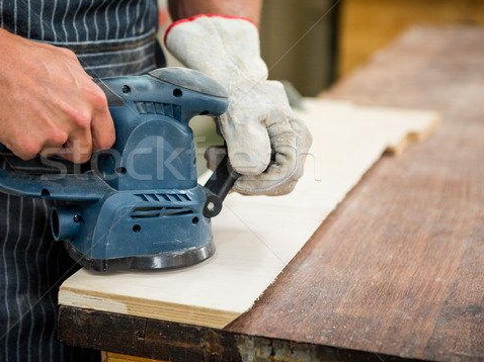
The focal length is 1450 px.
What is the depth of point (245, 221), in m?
1.329
